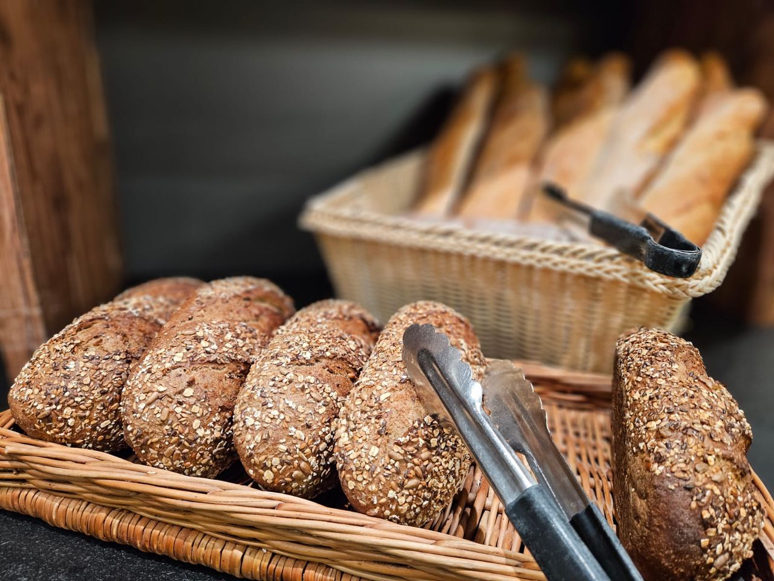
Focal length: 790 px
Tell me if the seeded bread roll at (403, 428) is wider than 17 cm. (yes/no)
No.

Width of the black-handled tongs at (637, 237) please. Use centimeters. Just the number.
3.8

